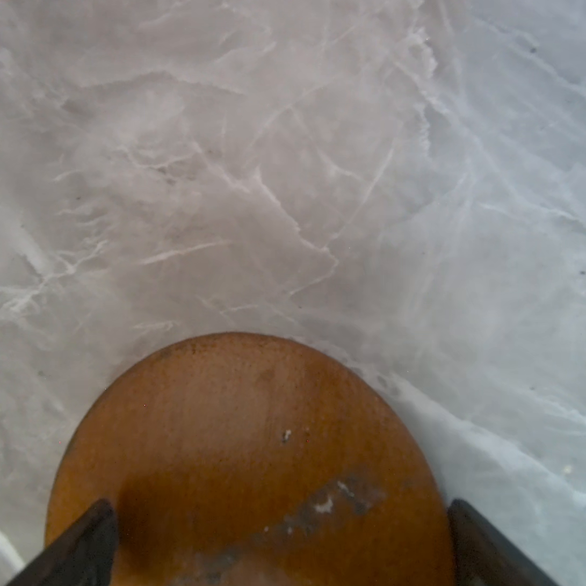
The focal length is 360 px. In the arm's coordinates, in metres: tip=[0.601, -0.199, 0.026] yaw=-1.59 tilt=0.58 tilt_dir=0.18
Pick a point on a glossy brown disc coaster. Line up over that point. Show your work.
Glossy brown disc coaster: at (260, 471)
Where the gripper would land: (278, 525)
Offset right in the picture ≈ -0.004 m
Offset up in the picture ≈ 0.015 m
Picture right, in the arm's axes = (cos(yaw), sin(yaw)) = (cos(-1.59), sin(-1.59)) = (-0.019, -1.000)
Picture up, in the arm's axes = (-sin(yaw), cos(yaw)) = (1.000, -0.019)
Move = offset right · picture right + offset up · picture up = -0.004 · (-0.019, -1.000) + 0.015 · (1.000, -0.019) = (0.015, 0.004) m
Target = tip + move = (0.601, -0.199) + (0.015, 0.004) = (0.616, -0.195) m
Distance to move = √(0.015² + 0.004²) = 0.016 m
Lined up already (within 0.02 m)? 0.016 < 0.02, so yes
